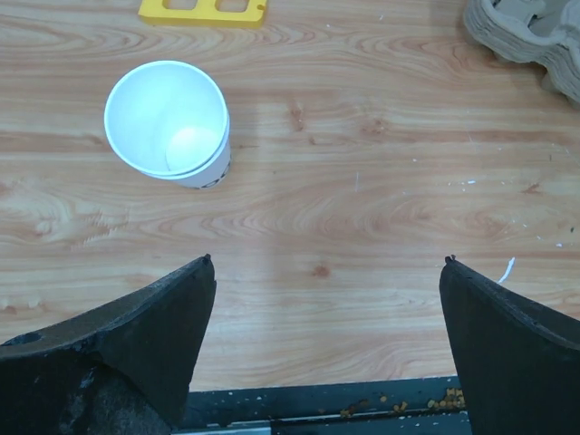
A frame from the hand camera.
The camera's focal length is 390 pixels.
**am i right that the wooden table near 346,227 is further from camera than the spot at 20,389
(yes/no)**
yes

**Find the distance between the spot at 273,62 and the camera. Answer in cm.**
44 centimetres

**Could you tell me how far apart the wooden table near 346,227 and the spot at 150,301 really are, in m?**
0.33 metres

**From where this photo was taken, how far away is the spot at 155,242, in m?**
0.42 metres

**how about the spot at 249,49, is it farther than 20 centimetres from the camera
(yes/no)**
yes

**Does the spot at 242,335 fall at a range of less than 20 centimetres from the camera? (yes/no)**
no

